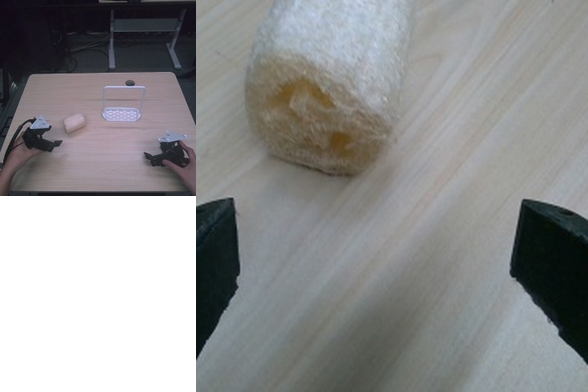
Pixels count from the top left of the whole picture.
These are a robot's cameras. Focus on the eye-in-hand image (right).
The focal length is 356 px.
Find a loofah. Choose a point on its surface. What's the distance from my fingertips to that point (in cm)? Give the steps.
Where the fingertips would meet: at (374, 220), depth ≈ 11.4 cm
Loofah: at (325, 84), depth ≈ 11.7 cm
Ahead = object depth - fingertip depth = 11.7 - 11.4 = 0.3 cm
Right of the fingertips ≈ -1.6 cm
Down from the fingertips ≈ -4.5 cm
Straight-line distance = √(ahead² + right² + down²) = √(0.3² + (-1.6)² + (-4.5)²) = 4.8 cm
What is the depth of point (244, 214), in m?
0.159
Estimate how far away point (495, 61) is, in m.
0.195
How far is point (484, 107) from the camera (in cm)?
18.2
